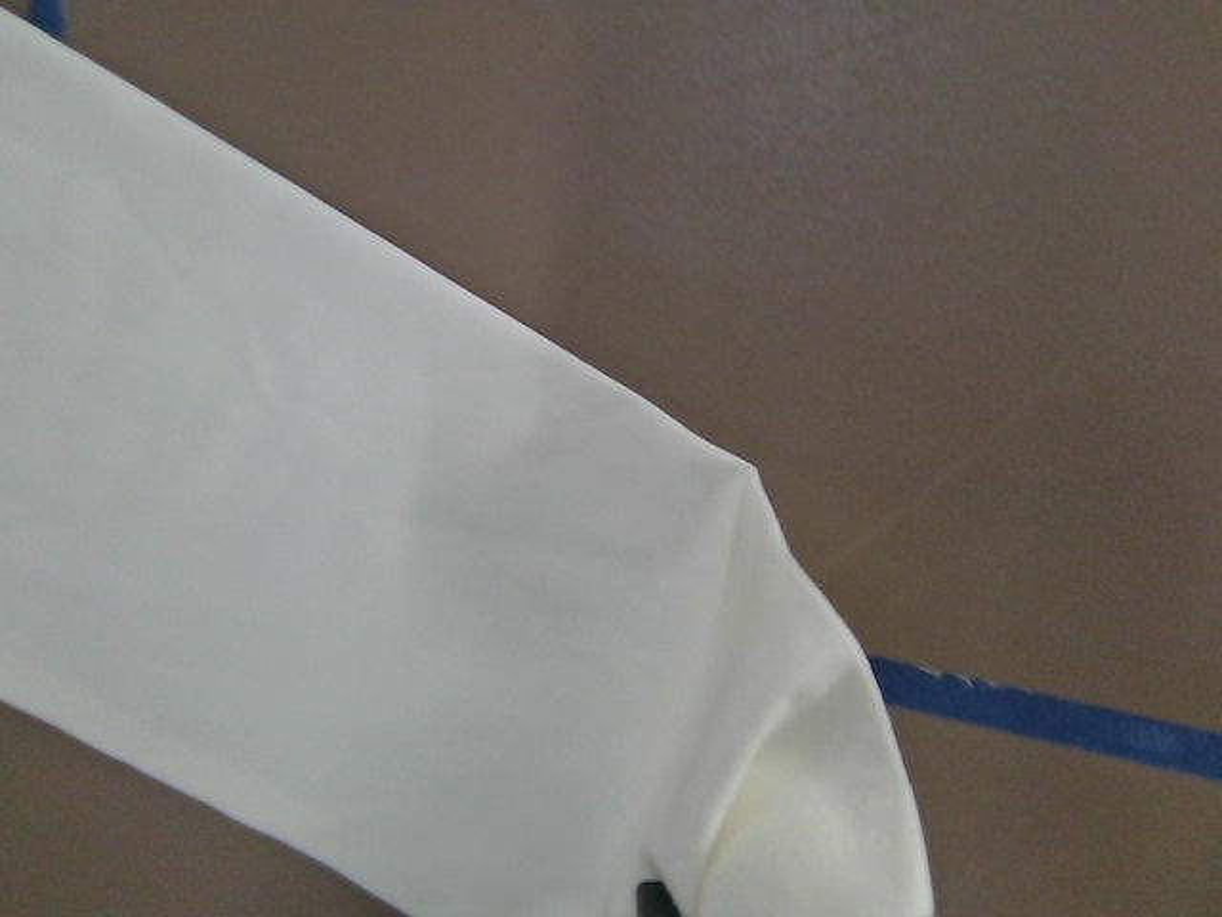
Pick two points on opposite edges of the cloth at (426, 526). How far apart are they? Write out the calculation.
Real size ≈ 13.1 cm
Edges: (248, 823), (540, 339)
Apparent size = √((540 − 248)² + (823 − 339)²) = 565 px
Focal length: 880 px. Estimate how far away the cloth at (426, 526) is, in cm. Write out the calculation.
Depth = focal length × real size ÷ apparent size = 880 × 13.1 ÷ 565 = 20.4 cm
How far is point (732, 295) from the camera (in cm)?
20.0
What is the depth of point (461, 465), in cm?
20.3
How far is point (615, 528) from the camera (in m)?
0.200
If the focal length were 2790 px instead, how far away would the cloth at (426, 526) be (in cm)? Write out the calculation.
Depth = focal length × real size ÷ apparent size = 2790 × 13.1 ÷ 565 = 64.7 cm
